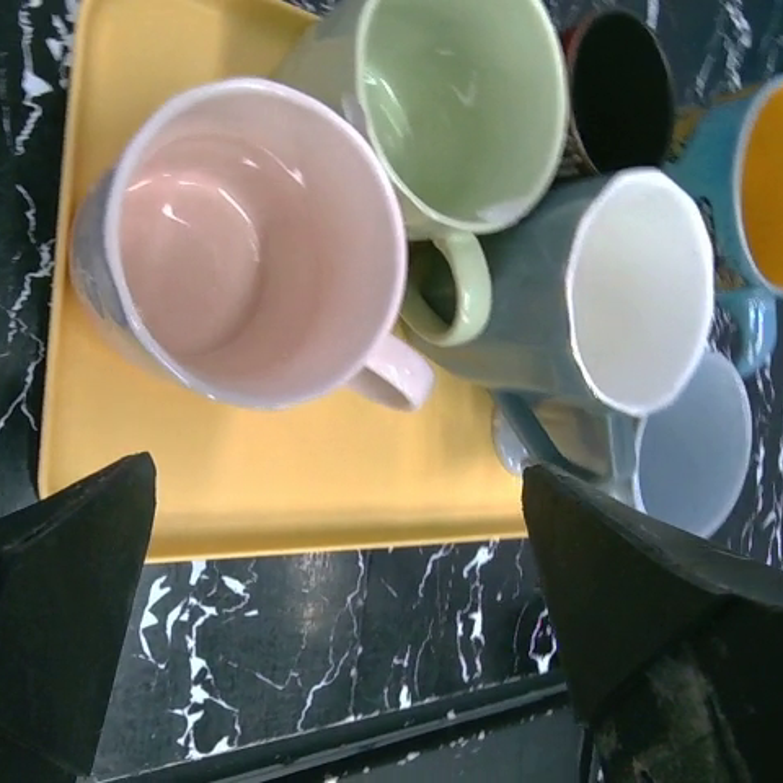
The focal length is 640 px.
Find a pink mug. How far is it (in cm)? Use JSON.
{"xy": [240, 256], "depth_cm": 25.1}
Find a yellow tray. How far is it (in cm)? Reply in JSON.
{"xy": [338, 472], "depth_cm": 29.3}
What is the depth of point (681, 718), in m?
0.078
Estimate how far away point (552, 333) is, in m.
0.207
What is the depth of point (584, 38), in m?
0.235
